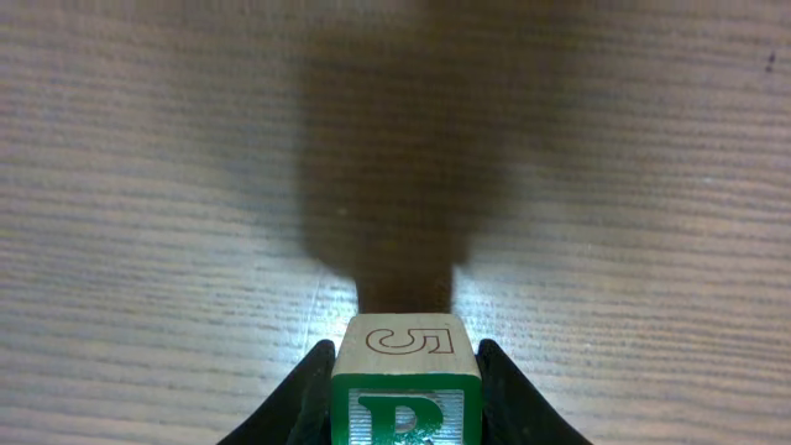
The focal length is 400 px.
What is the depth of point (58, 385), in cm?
12.5
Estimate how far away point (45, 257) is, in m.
0.11
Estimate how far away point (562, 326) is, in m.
0.12
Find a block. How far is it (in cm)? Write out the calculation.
Position in the image: (408, 401)
Edges: (331, 379), (480, 379)
Size in the image = 480 - 331 = 149 px
True size: about 2.7 cm
Distance from the camera = focal length * true size / size in the image = 400 * 2.7 / 149 = 7.2 cm
